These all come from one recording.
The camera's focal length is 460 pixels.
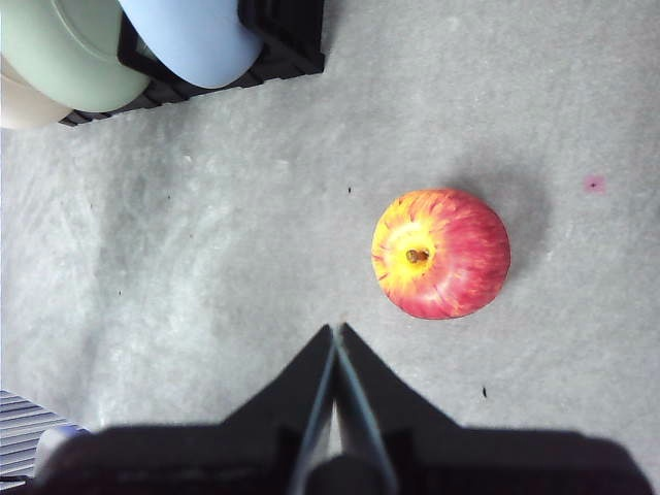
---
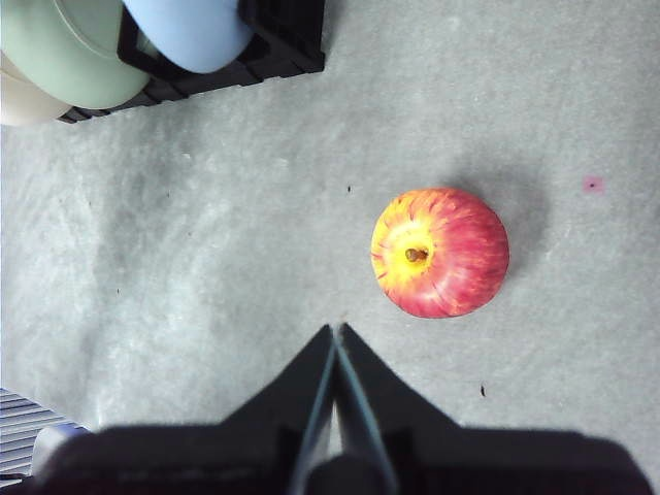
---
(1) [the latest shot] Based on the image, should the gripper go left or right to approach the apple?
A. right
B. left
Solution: A
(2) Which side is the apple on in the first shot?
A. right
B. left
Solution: A
